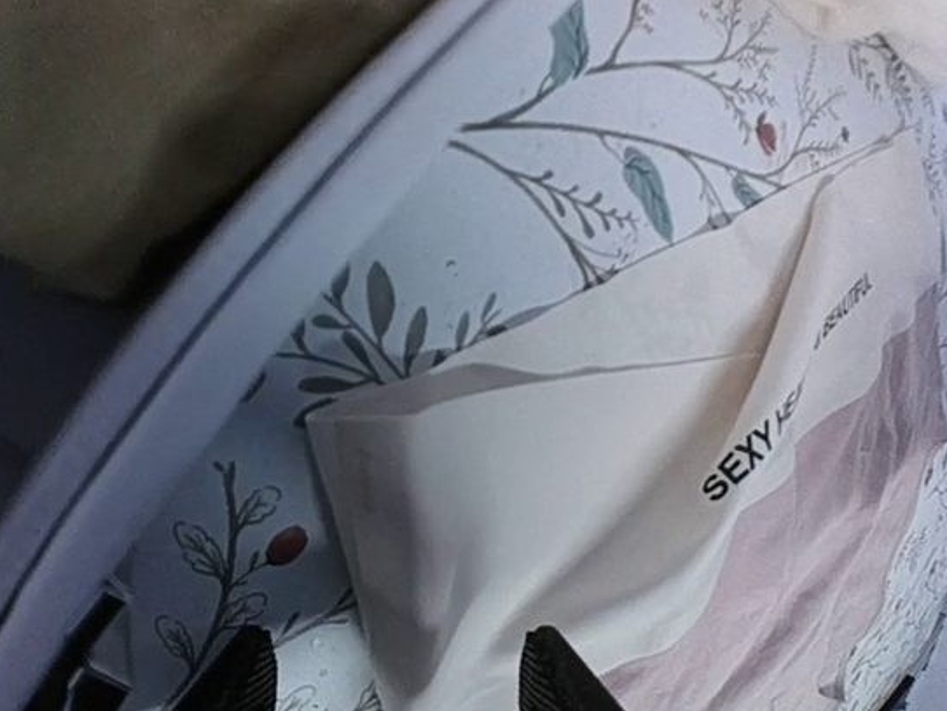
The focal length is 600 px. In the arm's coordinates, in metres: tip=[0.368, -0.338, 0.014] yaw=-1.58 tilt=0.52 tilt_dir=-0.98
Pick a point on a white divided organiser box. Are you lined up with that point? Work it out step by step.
White divided organiser box: pixel (23, 421)
Going straight down, the gripper lands at: (386, 640)
Error right in the picture ≈ -0.053 m
Error up in the picture ≈ 0.046 m
Picture right, in the arm's axes = (cos(yaw), sin(yaw)) = (cos(-1.58), sin(-1.58)) = (-0.009, -1.000)
Picture up, in the arm's axes = (-sin(yaw), cos(yaw)) = (1.000, -0.009)
Move = error right × picture right + error up × picture up = -0.053 × (-0.009, -1.000) + 0.046 × (1.000, -0.009) = (0.046, 0.053) m
Goal = tip + move = (0.368, -0.338) + (0.046, 0.053) = (0.414, -0.285) m
Length of the move = √(0.046² + 0.053²) = 0.070 m
Lined up (within 0.02 m)? 0.070 ≥ 0.02, so no
